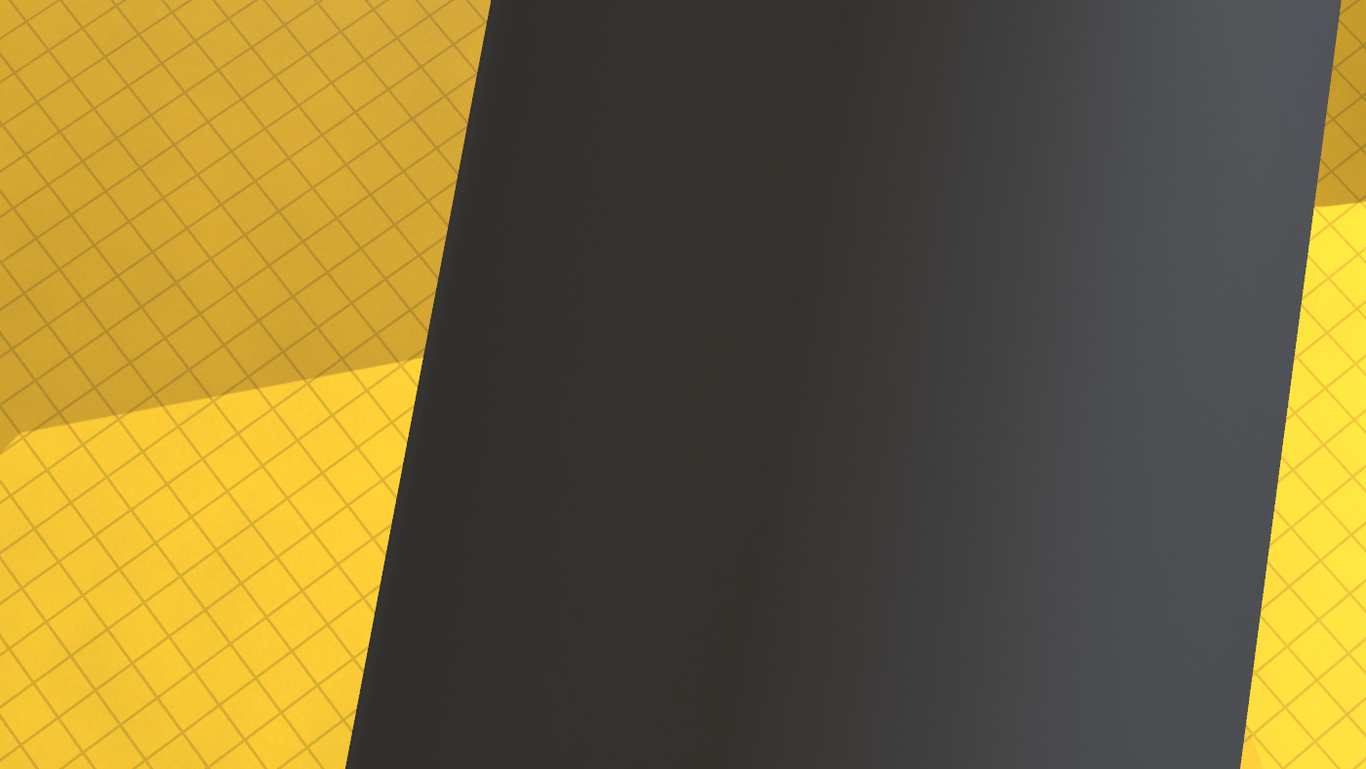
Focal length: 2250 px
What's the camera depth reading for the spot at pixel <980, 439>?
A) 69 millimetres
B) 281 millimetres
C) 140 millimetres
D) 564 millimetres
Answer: C
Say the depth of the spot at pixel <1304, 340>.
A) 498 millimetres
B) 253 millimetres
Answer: A
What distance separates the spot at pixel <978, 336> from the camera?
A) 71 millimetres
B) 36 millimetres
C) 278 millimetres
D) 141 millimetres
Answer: D
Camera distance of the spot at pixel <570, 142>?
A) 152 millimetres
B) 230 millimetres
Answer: A
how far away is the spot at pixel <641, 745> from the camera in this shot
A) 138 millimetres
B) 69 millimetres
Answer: A
